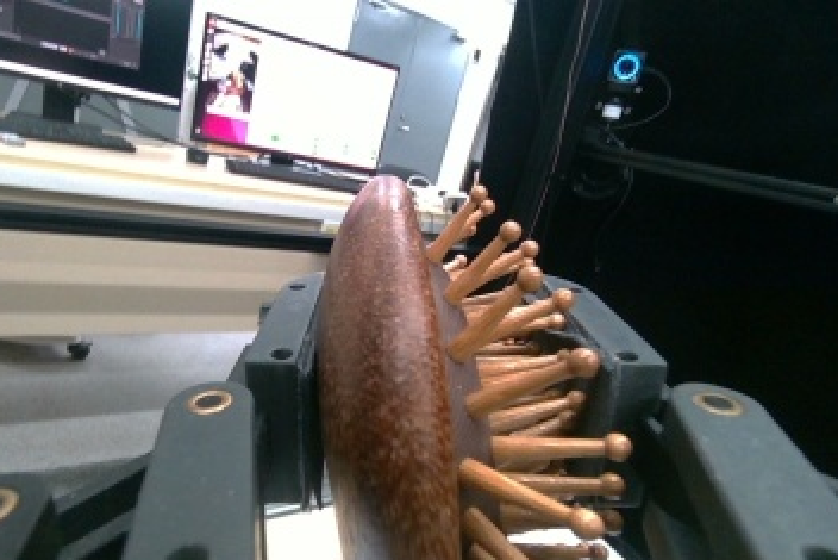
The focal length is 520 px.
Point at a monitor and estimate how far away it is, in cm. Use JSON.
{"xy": [291, 101], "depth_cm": 158.7}
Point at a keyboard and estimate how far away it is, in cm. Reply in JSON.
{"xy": [74, 134], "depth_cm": 132.1}
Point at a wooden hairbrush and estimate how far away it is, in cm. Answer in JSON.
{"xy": [436, 418], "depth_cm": 6.9}
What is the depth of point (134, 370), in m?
1.697
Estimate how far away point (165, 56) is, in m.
1.435
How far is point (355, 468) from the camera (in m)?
0.070
